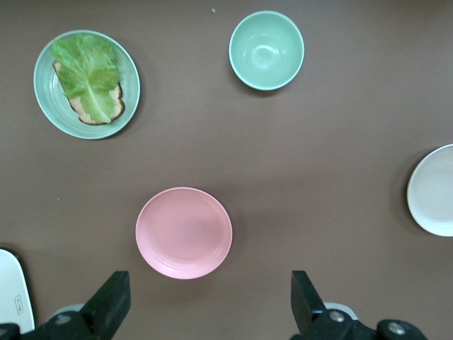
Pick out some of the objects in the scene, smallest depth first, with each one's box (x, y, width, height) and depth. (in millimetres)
- green lettuce leaf: [52, 33, 68, 90]; 505 mm
- green bowl: [229, 11, 75, 80]; 528 mm
- green plate: [33, 30, 107, 110]; 528 mm
- bread slice: [53, 62, 72, 63]; 530 mm
- white plate: [407, 144, 46, 93]; 577 mm
- pink plate: [136, 188, 96, 91]; 590 mm

